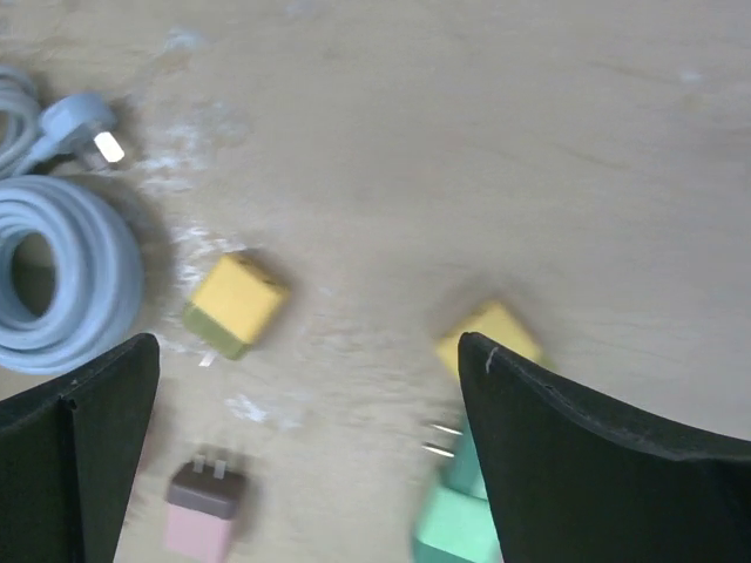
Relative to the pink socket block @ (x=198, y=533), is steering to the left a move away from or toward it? toward
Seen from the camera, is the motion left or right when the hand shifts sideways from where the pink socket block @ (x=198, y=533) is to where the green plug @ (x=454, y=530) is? right
